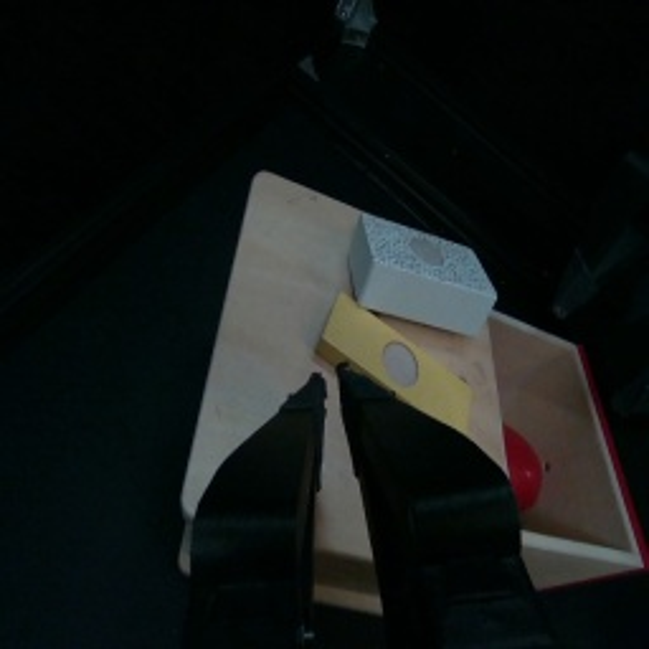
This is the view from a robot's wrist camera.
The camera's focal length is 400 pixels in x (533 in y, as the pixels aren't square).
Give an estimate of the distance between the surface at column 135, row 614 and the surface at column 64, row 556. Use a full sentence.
The actual distance between the surface at column 135, row 614 and the surface at column 64, row 556 is close to 4.5 cm.
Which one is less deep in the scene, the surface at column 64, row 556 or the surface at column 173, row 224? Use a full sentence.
Between the surface at column 64, row 556 and the surface at column 173, row 224, the one that comes first in depth is the surface at column 64, row 556.
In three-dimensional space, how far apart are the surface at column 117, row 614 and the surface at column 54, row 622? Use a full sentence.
The estimated distance from the surface at column 54, row 622 to the surface at column 117, row 614 is 2.9 cm.
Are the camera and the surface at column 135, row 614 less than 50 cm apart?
yes
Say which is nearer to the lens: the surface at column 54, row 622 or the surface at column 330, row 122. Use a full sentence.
Of the surface at column 330, row 122 and the surface at column 54, row 622, the one nearer the lens is the surface at column 54, row 622.
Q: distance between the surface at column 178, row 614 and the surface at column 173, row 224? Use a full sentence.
From the surface at column 178, row 614 to the surface at column 173, row 224 it is 21.4 cm.
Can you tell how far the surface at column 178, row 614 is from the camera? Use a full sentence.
The estimated depth of the surface at column 178, row 614 from the camera is 21.9 cm.
